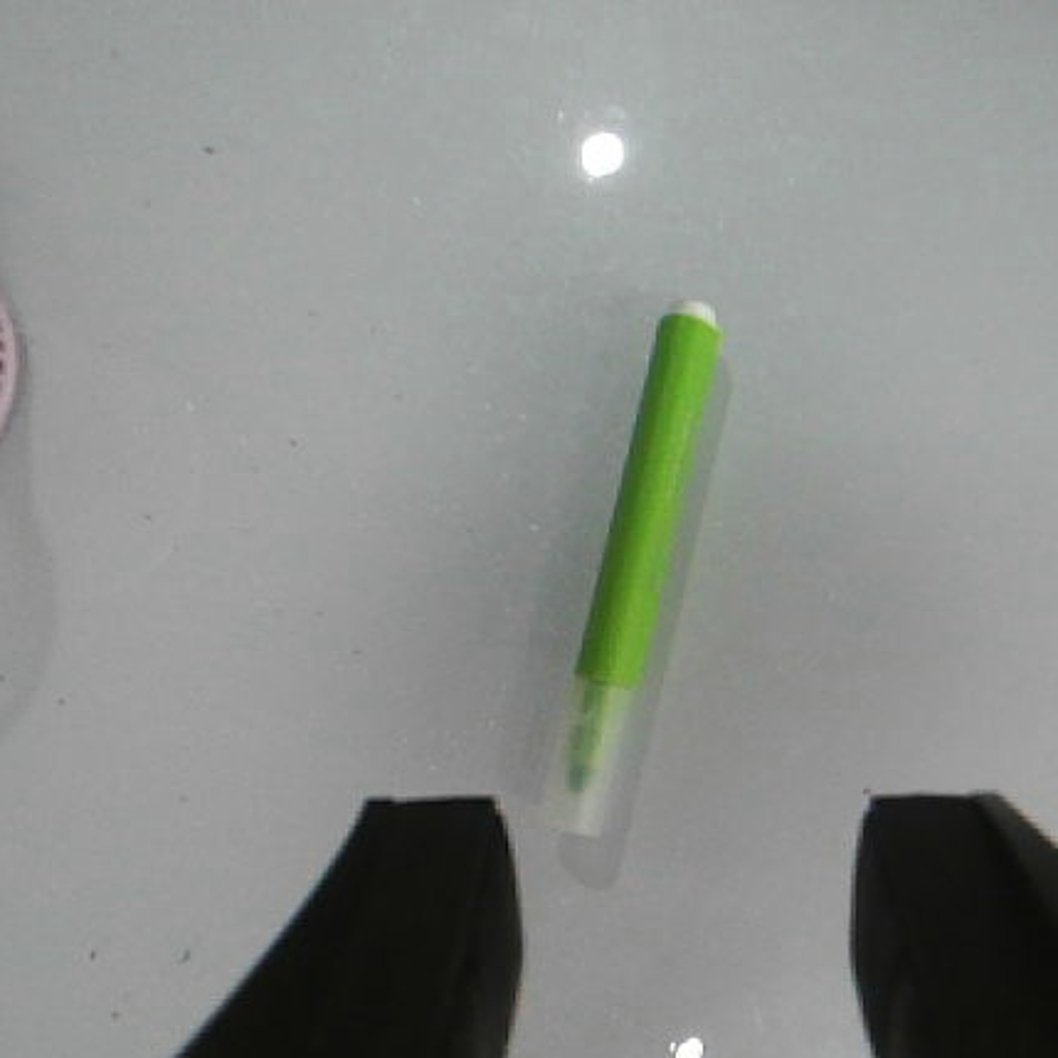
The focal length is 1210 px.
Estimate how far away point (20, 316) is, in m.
0.34
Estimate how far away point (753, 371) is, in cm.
31.1
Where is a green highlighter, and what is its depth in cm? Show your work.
Location: (639, 553)
Edge pixels: (573, 832), (696, 301)
Span in the image = √((696 − 573)² + (832 − 301)²) = 545 px
Actual span ≈ 13.4 cm
Depth = focal length × actual span / span in the image = 1210 × 13.4 / 545 = 29.8 cm
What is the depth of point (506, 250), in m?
0.33
